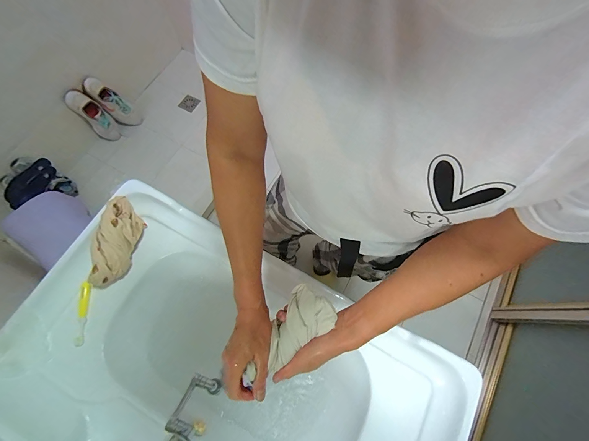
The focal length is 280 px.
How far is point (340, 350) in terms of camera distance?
0.394m

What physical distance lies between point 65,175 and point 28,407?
1250 millimetres

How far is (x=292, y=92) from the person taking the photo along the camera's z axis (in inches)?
8.55

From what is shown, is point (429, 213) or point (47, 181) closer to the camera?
point (429, 213)

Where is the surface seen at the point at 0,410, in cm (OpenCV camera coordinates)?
(-50.4, 32.7, 46.8)

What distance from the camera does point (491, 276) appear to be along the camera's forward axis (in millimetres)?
318

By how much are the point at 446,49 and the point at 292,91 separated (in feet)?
0.351

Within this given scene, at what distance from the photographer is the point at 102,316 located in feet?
1.814

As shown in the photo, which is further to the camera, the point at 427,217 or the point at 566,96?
the point at 427,217

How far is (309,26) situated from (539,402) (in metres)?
1.347

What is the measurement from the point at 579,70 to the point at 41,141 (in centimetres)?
178.0

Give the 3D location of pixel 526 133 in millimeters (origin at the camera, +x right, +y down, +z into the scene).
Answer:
(136, -51, 163)

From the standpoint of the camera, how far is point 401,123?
19.5 cm

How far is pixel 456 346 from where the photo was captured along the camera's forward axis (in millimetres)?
1247

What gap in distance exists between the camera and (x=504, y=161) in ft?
0.586

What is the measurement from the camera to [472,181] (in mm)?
197

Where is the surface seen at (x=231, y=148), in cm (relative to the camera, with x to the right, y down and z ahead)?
(-8.0, -9.0, 34.7)

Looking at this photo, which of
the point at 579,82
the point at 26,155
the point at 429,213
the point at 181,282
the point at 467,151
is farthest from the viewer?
the point at 26,155

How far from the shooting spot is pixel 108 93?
4.613ft

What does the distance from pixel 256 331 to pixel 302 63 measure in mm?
341

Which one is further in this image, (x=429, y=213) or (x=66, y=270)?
(x=66, y=270)

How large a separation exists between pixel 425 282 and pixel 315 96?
0.276 meters

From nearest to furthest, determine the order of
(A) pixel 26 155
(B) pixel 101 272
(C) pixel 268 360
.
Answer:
(C) pixel 268 360, (B) pixel 101 272, (A) pixel 26 155
